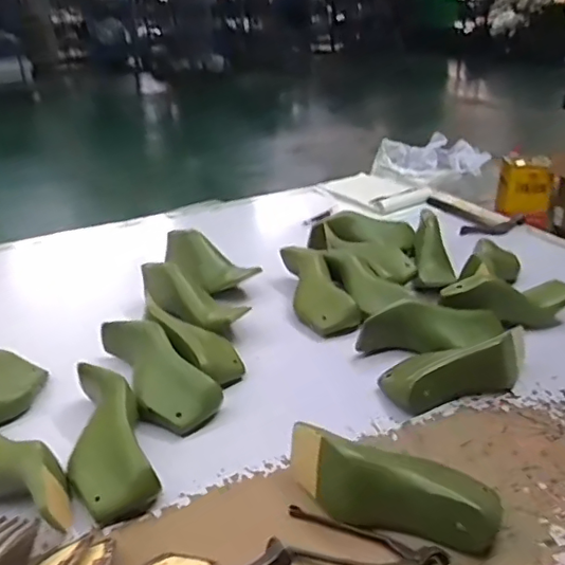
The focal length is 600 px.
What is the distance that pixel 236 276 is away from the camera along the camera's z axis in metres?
1.100

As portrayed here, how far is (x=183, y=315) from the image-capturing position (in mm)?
944

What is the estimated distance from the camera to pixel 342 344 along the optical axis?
0.918 metres

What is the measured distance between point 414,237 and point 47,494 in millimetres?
833

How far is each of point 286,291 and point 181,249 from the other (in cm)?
21.7

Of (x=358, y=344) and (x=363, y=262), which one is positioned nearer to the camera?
(x=358, y=344)

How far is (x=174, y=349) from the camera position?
81.6 centimetres

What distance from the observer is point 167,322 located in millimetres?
875

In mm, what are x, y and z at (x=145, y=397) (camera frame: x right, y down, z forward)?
(-178, 149, 782)

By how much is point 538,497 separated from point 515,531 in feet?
0.220

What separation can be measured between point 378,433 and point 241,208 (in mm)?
949

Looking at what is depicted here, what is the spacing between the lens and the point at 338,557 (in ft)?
1.937

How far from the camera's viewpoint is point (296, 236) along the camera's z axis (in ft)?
4.907

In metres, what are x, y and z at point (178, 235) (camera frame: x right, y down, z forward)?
(-0.198, -0.089, 1.145)

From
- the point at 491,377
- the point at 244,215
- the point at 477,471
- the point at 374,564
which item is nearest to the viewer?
the point at 374,564

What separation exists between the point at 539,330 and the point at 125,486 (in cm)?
66.7

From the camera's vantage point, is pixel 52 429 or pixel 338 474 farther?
pixel 52 429

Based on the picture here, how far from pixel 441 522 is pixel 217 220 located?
44.17 inches

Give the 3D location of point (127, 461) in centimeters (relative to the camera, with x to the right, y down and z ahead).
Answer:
(-16.9, 19.5, 65.7)

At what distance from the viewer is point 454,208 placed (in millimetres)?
1439

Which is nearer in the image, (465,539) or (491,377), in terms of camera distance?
(465,539)

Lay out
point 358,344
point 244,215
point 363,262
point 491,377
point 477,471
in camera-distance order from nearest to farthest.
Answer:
point 477,471, point 491,377, point 358,344, point 363,262, point 244,215

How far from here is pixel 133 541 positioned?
623 mm
